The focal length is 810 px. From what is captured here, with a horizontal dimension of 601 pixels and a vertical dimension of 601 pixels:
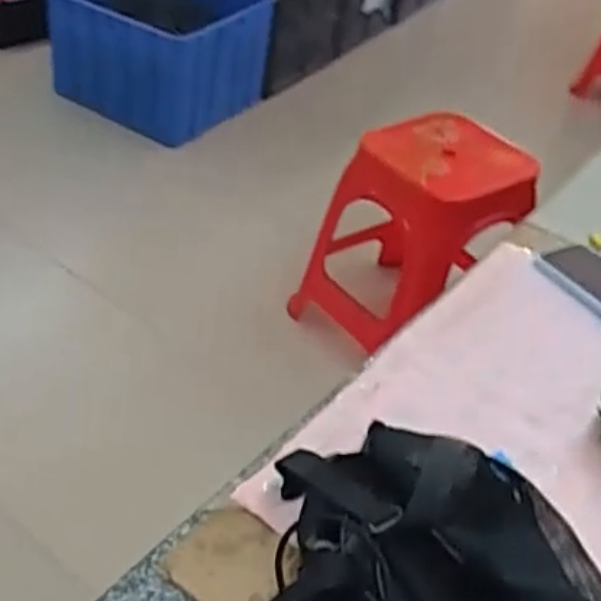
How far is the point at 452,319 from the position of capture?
3.311 ft

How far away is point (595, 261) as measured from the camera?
116.5cm

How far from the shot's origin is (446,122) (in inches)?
80.75

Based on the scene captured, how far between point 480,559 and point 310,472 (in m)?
0.15

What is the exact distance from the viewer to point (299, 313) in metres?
2.17

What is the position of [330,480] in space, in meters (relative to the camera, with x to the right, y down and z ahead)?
(0.024, 0.150, 0.681)

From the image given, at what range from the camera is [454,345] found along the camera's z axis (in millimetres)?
979

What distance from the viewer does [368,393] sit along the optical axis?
0.86 m

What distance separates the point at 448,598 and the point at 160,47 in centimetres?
239.8

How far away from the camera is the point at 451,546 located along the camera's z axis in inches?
25.02

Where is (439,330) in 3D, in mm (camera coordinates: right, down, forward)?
(155, 38, 987)

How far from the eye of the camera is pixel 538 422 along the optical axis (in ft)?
2.89

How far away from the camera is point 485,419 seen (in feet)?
2.94

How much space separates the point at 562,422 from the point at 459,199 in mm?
926

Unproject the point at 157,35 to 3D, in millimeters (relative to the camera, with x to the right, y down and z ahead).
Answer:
(-479, -863, 2725)
